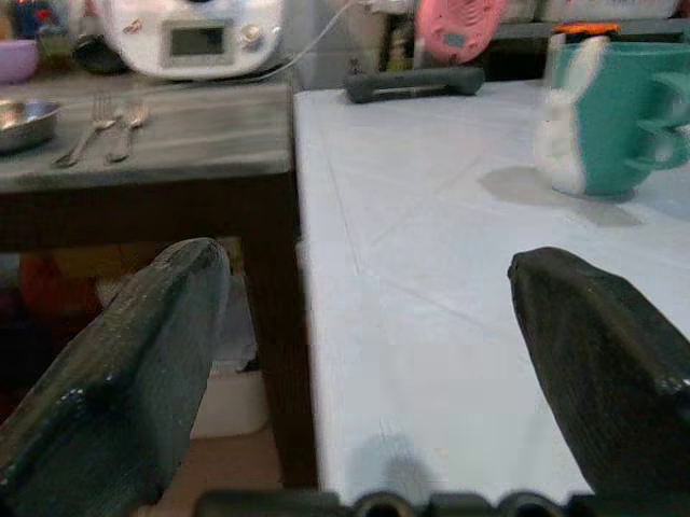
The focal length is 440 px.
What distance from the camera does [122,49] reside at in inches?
28.72

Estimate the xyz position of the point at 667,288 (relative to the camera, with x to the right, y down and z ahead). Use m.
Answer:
(0.162, 0.018, 0.217)

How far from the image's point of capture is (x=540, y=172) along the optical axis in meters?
0.33

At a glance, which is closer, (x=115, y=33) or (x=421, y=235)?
(x=421, y=235)

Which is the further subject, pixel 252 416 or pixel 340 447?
pixel 252 416

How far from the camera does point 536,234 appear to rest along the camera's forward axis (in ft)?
0.88

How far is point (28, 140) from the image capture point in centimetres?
45.2

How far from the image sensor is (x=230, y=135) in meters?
0.48

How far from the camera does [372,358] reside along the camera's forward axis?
181 millimetres

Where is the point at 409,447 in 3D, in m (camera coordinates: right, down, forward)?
(0.022, 0.065, 0.145)

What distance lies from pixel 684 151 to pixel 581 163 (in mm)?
55

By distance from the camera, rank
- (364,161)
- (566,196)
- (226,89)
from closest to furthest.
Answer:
(566,196) < (364,161) < (226,89)

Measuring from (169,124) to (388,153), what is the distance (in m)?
0.28

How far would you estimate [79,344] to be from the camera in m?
0.06

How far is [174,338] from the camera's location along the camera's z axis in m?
0.07

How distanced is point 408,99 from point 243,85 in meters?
0.29

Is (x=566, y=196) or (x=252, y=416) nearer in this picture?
(x=566, y=196)

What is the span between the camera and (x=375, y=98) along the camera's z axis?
2.066 ft

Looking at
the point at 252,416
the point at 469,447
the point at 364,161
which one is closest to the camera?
the point at 469,447

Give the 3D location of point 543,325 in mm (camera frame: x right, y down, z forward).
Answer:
(40, 15, 87)

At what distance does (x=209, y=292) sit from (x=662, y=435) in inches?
2.98

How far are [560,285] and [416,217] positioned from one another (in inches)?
8.55

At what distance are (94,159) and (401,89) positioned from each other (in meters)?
0.41
